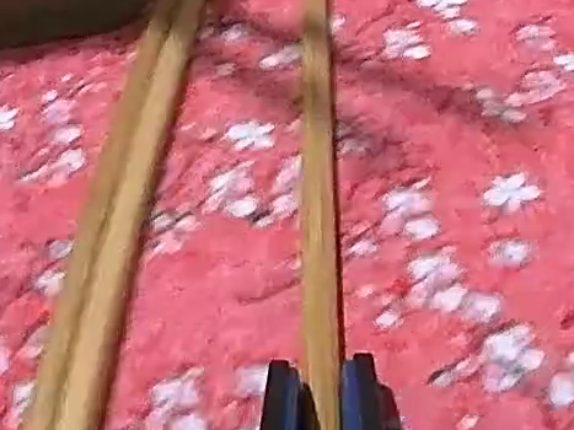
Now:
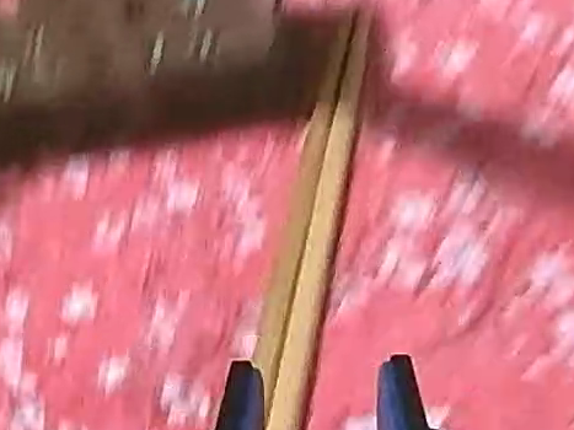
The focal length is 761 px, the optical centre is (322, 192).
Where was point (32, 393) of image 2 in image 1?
out of view
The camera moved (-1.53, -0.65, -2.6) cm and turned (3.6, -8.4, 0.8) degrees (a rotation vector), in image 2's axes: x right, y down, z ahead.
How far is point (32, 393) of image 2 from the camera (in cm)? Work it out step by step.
In image 1: out of view, so can't triangulate
Estimated depth: about 18.6 cm
